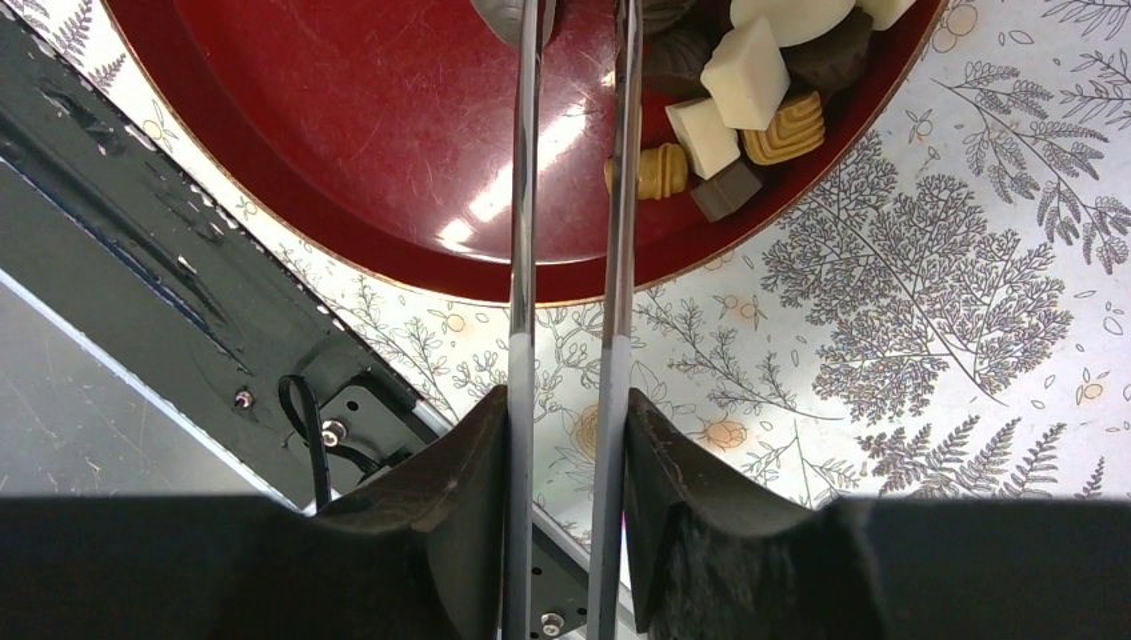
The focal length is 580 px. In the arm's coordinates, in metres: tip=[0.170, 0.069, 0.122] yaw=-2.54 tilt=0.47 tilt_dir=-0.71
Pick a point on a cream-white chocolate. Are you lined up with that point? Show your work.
Cream-white chocolate: at (708, 139)
Going straight down, the gripper lands at: (602, 265)
Gap right in the image ≈ 0.039 m
Gap up in the image ≈ 0.055 m
Image right, in the arm's axes = (cos(yaw), sin(yaw)) = (cos(-2.54), sin(-2.54)) = (-0.824, -0.566)
Image up, in the arm's axes = (-sin(yaw), cos(yaw)) = (0.566, -0.824)
Move = gap right × image right + gap up × image up = 0.039 × (-0.824, -0.566) + 0.055 × (0.566, -0.824) = (-0.001, -0.067) m
Target = tip + move = (0.170, 0.069) + (-0.001, -0.067) = (0.169, 0.002) m
Length of the move = √((-0.001)² + (-0.067)²) = 0.067 m
Lined up (within 0.02 m)? 0.067 ≥ 0.02, so no
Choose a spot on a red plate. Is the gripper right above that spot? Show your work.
Red plate: at (343, 96)
Going straight down, the gripper lands at: (602, 265)
Gap right in the image ≈ -0.108 m
Gap up in the image ≈ 0.068 m
Image right, in the arm's axes = (cos(yaw), sin(yaw)) = (cos(-2.54), sin(-2.54)) = (-0.824, -0.566)
Image up, in the arm's axes = (-sin(yaw), cos(yaw)) = (0.566, -0.824)
Move = gap right × image right + gap up × image up = -0.108 × (-0.824, -0.566) + 0.068 × (0.566, -0.824) = (0.127, 0.005) m
Target = tip + move = (0.170, 0.069) + (0.127, 0.005) = (0.297, 0.074) m
Length of the move = √(0.127² + 0.005²) = 0.127 m
Lined up (within 0.02 m)? 0.127 ≥ 0.02, so no
